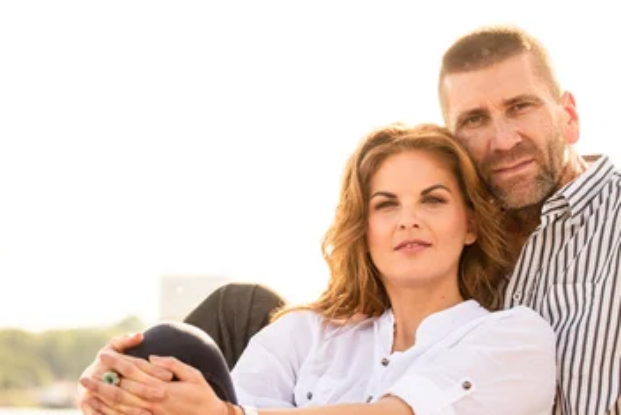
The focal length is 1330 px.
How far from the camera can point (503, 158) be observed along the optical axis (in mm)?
3230

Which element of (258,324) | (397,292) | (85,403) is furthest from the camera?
(258,324)

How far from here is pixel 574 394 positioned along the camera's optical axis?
286 cm

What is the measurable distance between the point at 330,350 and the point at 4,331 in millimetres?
60480

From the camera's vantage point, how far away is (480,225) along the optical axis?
309 cm

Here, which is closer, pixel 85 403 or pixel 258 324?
pixel 85 403

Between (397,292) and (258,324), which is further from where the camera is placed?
(258,324)

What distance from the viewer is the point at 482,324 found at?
2784 millimetres

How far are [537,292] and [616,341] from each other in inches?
9.4

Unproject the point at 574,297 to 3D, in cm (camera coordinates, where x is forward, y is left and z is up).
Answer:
(295, -58, -20)

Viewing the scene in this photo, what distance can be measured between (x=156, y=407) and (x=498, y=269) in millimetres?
997

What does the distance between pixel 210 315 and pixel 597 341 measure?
1214 millimetres

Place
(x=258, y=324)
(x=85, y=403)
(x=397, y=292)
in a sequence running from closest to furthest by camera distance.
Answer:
(x=85, y=403), (x=397, y=292), (x=258, y=324)

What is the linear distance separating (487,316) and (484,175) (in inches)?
20.9

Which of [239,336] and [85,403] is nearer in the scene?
[85,403]

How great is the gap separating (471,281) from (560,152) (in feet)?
1.40

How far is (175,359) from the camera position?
102 inches

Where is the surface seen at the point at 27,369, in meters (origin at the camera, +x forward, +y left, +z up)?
(60.02, 12.92, -7.41)

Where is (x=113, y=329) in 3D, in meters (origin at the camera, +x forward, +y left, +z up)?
(65.50, 9.76, -6.05)

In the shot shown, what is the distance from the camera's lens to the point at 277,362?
3155 millimetres

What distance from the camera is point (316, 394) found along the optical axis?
3.01m

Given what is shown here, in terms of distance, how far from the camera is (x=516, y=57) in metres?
3.37

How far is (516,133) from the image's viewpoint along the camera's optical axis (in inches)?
128
